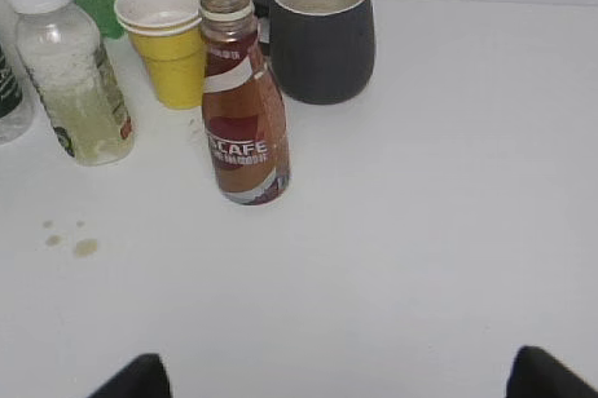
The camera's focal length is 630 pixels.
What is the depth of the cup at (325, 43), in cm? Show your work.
True size ~ 8.4 cm
Endpoints: (271, 43), (374, 43)
Apparent size = 374 - 271 = 103 px
Distance = focal length * true size / apparent size = 630 * 8.4 / 103 = 51.4 cm
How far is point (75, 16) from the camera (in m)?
0.425
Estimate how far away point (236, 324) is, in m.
0.403
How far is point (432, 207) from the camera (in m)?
0.463
